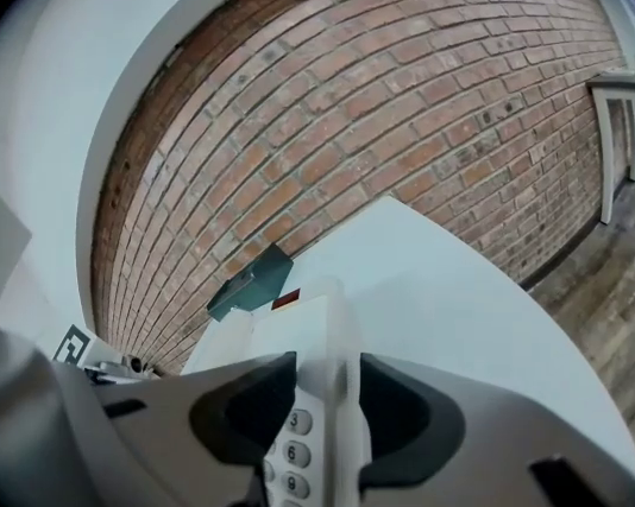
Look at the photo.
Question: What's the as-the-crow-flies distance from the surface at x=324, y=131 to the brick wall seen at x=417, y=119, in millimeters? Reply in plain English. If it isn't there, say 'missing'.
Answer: Close to 230 mm.

